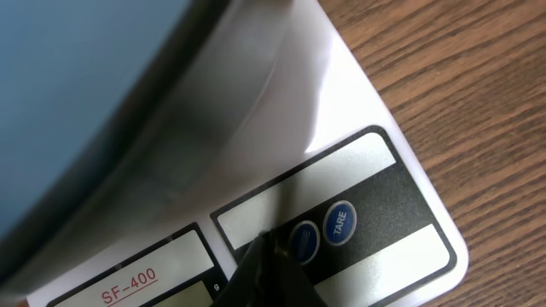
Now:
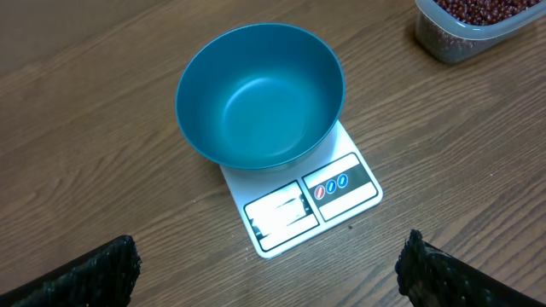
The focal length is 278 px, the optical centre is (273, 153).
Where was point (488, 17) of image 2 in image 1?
out of view
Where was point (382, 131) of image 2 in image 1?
[457, 50]
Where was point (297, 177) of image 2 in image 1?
[198, 218]
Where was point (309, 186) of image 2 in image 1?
[235, 242]
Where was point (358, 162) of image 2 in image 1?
[393, 159]
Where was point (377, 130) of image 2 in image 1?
[442, 49]
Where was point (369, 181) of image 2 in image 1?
[428, 222]
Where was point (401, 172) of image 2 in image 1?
[515, 176]
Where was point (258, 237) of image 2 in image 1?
out of view
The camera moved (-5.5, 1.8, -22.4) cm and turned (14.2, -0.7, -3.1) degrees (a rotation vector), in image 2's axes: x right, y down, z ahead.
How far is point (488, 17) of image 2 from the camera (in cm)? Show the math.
In image 1: out of view, so can't triangulate
Depth by eye ≈ 33.3 cm
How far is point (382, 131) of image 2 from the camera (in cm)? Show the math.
In image 1: (457, 50)
Lens distortion: small
With the camera's turn undone = (457, 50) rotated by (-14.2, 0.7, 3.1) degrees = (455, 132)
Parallax in x = 455 - 382 = 73 px
Pixels from centre = 455 - 273 = 182 px
Depth = (focal length * move right - pixels from centre * move ahead) / parallax = (278 * (-5.5) - 182 * (-22.4)) / 73 = (-1529 - (-4076.8)) / 73 = 2547.8 / 73 = 34.9 cm
